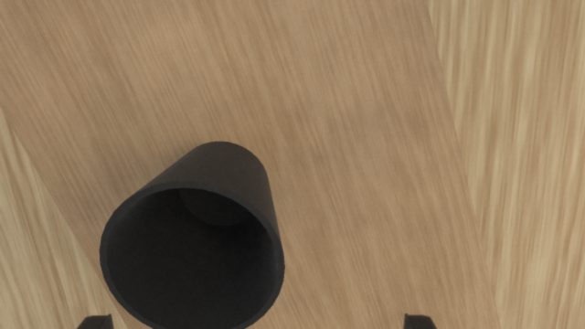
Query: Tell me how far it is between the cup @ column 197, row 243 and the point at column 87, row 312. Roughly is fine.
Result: 11 centimetres.
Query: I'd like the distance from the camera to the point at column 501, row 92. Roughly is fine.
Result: 25 centimetres.
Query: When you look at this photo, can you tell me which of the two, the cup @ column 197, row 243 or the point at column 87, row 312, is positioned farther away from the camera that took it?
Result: The point at column 87, row 312.
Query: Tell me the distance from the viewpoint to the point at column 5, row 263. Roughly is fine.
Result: 30 centimetres.
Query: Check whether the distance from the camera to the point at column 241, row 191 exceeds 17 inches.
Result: Nope.
